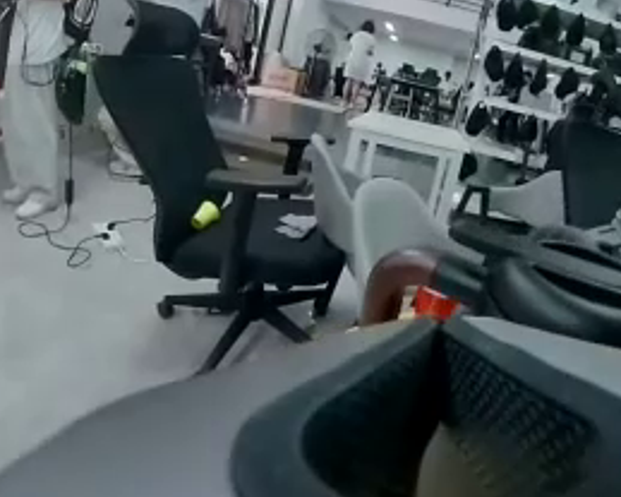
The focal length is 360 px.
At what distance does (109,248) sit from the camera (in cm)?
181.6

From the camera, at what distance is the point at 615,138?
835 millimetres

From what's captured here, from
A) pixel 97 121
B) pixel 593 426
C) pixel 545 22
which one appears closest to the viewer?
pixel 593 426

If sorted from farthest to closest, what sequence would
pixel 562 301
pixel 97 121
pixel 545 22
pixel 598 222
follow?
1. pixel 97 121
2. pixel 545 22
3. pixel 598 222
4. pixel 562 301

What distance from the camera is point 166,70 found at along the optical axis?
46.53 inches

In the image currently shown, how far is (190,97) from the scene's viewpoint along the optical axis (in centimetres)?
130.1

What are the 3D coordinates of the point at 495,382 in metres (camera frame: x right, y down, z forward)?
(0.042, 0.035, 0.082)

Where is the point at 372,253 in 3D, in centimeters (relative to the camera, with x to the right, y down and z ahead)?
(11.8, 1.1, 71.3)

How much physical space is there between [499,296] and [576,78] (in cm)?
281.8

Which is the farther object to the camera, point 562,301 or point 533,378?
point 562,301

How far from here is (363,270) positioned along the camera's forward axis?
0.697 m

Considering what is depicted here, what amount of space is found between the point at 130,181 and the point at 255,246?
5.775ft

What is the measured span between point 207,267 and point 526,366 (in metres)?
1.129

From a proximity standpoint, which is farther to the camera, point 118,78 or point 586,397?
point 118,78

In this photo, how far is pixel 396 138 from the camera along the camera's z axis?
159.3 centimetres

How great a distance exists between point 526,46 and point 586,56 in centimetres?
58.8

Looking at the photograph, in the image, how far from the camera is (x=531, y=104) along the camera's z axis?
219.0cm

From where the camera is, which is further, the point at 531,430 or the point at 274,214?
the point at 274,214

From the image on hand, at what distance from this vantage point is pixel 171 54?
1177mm

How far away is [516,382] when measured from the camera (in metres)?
0.074

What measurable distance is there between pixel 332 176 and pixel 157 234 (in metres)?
0.556

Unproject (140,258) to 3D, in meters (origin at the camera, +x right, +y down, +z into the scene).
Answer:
(-0.801, 0.068, 1.801)

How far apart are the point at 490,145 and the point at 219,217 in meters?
2.032
